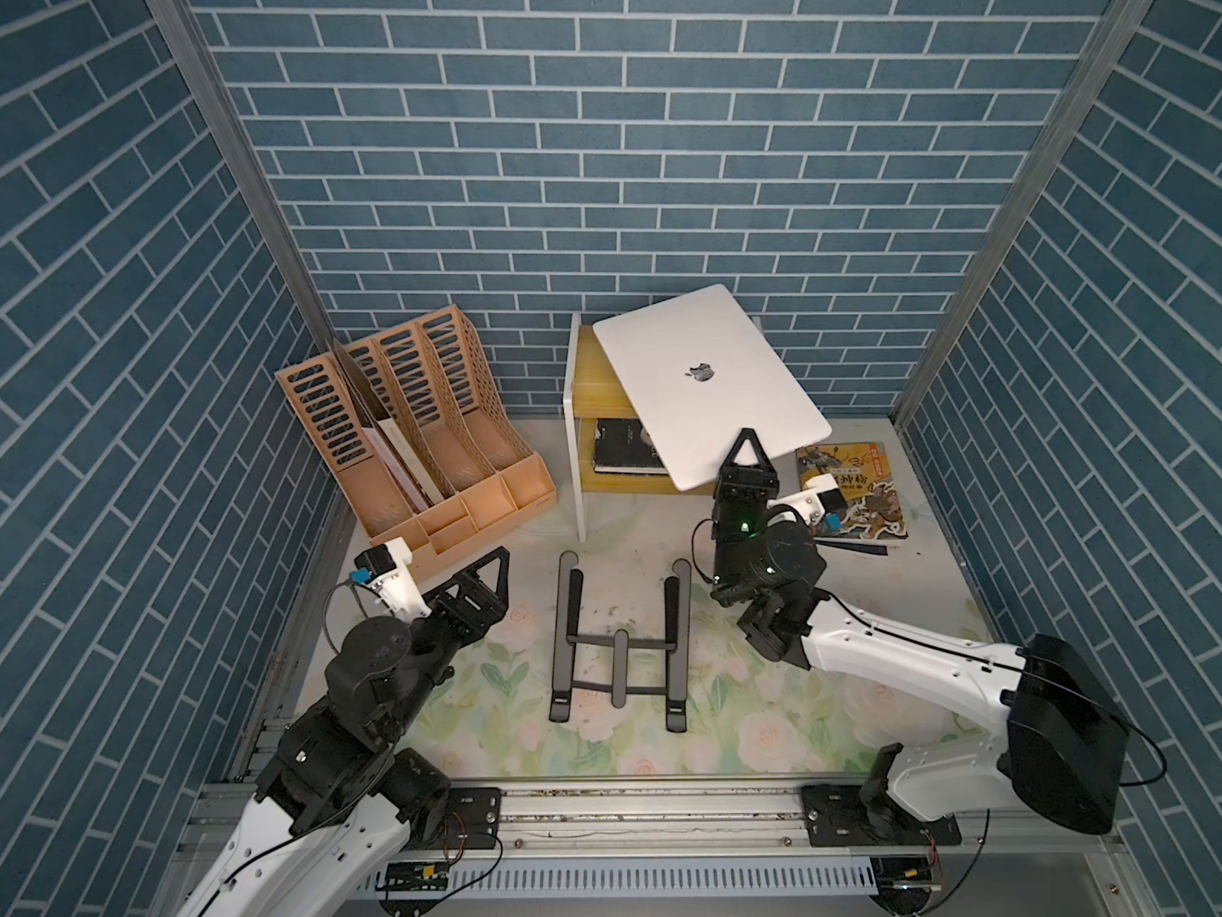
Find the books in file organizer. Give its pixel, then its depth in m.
(418, 494), 0.938 m
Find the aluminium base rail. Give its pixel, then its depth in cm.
(708, 828), 74.6 cm
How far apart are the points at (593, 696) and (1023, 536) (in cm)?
73.3
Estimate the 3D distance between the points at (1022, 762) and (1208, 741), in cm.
40.8
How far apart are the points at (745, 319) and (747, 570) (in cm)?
40.7
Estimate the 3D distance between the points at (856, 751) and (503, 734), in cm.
51.3
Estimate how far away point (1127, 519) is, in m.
0.724
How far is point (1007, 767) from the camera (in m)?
0.481
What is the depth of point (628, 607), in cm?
94.8
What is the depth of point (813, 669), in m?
0.576
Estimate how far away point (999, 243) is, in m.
0.944
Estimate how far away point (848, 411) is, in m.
1.266
